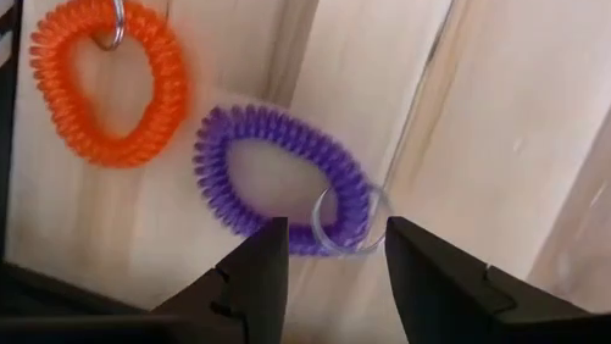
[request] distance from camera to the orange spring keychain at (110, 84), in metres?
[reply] 0.133 metres.
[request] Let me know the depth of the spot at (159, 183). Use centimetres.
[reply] 14.0 centimetres.
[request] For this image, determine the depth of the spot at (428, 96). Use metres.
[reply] 0.119 metres.
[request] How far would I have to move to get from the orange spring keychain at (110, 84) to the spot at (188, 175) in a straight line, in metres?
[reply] 0.040 metres.
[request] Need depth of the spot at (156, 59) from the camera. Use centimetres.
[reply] 12.1 centimetres.
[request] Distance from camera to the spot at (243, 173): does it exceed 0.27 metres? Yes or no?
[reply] No.
